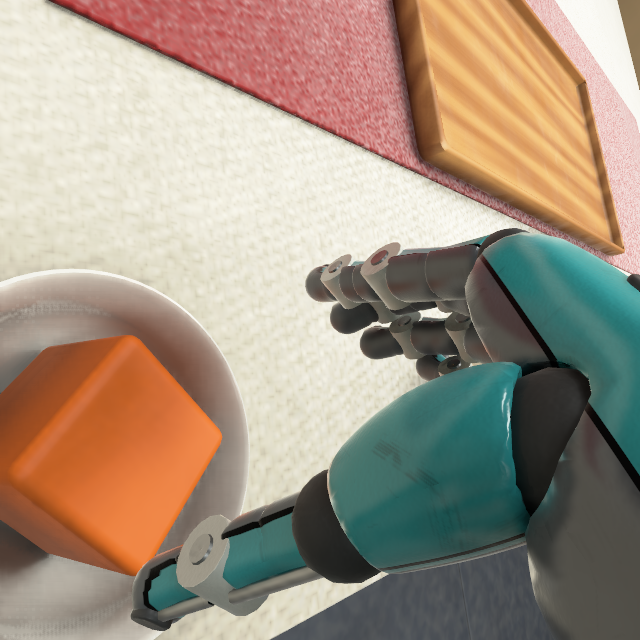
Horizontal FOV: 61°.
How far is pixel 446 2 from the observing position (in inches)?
21.54

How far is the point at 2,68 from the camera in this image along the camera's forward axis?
0.20 m

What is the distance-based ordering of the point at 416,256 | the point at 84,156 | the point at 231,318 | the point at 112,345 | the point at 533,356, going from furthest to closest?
the point at 231,318 → the point at 84,156 → the point at 112,345 → the point at 416,256 → the point at 533,356

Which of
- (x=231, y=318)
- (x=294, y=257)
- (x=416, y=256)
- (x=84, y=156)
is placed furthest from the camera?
(x=294, y=257)

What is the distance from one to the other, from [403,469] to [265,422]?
0.700 feet

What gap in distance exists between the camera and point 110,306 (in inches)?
7.39

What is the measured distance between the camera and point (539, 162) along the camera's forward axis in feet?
2.23

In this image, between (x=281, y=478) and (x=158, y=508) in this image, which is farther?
(x=281, y=478)

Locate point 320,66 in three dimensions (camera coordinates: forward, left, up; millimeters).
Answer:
(363, 0, 171)

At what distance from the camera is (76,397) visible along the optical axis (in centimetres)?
13.9

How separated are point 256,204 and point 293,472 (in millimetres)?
144

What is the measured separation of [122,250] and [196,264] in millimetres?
37

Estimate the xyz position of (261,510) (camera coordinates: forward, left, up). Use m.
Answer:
(0.078, 0.009, -0.028)

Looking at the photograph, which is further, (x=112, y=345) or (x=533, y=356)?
(x=112, y=345)

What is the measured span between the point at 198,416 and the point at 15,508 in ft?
0.18

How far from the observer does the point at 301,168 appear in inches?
13.01

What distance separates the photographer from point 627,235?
1.07 metres

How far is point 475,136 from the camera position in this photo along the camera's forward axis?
53.0cm

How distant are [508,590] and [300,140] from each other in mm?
2118

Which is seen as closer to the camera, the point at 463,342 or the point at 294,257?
the point at 463,342

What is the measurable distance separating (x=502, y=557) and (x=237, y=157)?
2.10 m

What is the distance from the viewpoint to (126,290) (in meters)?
0.18

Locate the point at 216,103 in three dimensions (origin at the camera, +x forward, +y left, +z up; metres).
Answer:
(0.287, 0.055, 0.116)
